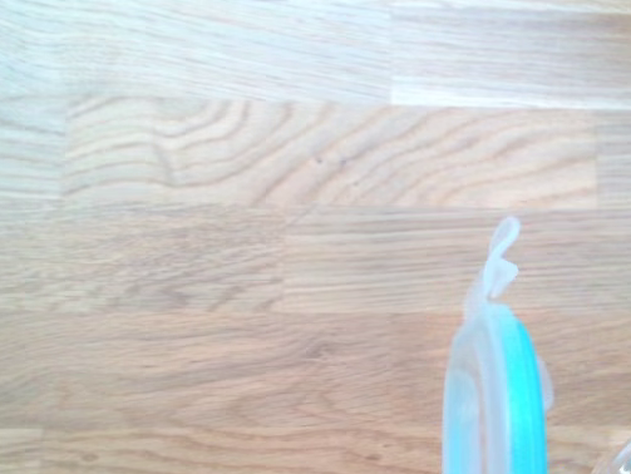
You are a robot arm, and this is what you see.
Q: Looking at this photo, what's the depth of point (311,108)?
(A) 0.360 m
(B) 1.576 m
(C) 0.753 m
(D) 3.297 m
A: A
Q: Looking at this photo, what's the depth of point (19,113)?
(A) 0.183 m
(B) 0.354 m
A: B
Q: Looking at this photo, what's the depth of point (467,149)?
(A) 0.593 m
(B) 0.358 m
(C) 0.216 m
A: B
Q: Looking at this photo, what's the depth of point (394,368)?
(A) 0.073 m
(B) 0.335 m
(C) 0.156 m
(D) 0.034 m
A: B
Q: Looking at this photo, what's the depth of point (610,294)?
(A) 1.008 m
(B) 0.345 m
(C) 0.705 m
(D) 0.493 m
A: B
Q: Looking at this photo, what's the depth of point (555,403)?
(A) 0.235 m
(B) 0.165 m
(C) 0.334 m
(D) 0.116 m
A: C
